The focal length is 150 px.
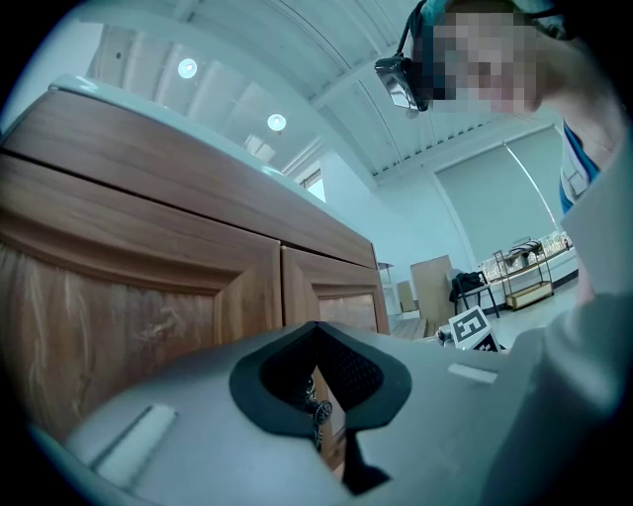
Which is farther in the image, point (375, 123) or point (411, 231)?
point (411, 231)

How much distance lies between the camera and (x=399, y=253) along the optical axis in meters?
2.456

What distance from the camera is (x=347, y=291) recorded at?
0.215m

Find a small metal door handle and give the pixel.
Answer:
[321, 412]

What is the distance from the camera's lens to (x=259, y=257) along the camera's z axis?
123 millimetres

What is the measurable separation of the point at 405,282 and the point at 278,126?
504.3 centimetres

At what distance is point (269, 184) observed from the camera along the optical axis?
6.18 inches

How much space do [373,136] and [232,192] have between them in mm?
2821

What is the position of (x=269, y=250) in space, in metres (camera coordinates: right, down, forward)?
(-0.042, 0.001, 0.132)

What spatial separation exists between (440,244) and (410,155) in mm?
1808

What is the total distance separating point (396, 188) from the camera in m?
2.655

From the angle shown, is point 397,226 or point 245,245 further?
point 397,226

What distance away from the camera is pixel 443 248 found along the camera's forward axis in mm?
1964

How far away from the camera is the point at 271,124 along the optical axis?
345.5 cm

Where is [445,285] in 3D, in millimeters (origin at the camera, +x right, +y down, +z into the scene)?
(1906, 525, 1765)

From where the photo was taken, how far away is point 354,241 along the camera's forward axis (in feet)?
0.951

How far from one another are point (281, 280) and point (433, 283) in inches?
101.05

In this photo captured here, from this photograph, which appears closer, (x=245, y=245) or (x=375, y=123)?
(x=245, y=245)
